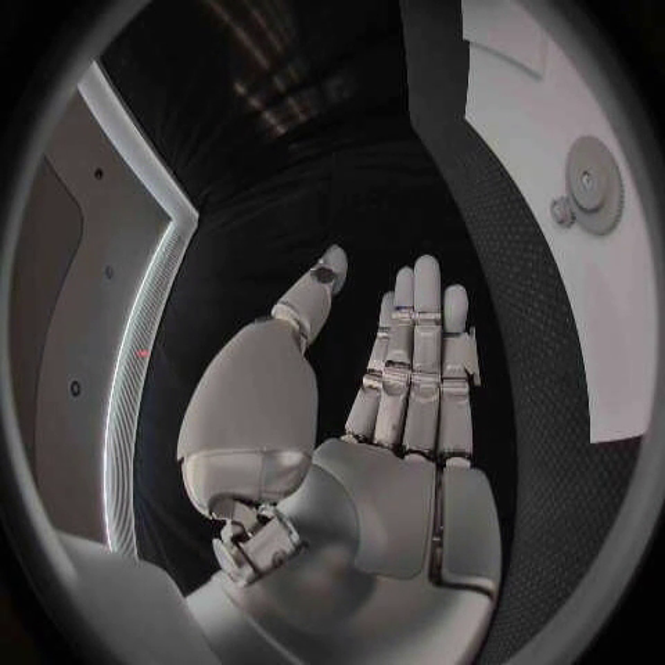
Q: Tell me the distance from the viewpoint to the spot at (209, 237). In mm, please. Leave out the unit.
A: 1073
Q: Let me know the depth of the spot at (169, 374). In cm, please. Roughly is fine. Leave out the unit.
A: 81
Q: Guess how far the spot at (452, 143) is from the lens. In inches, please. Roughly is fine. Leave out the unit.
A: 9
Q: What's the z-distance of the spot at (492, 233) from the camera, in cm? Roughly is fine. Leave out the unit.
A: 19
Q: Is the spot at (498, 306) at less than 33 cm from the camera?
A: yep
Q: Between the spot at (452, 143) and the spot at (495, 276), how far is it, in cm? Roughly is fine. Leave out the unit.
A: 21
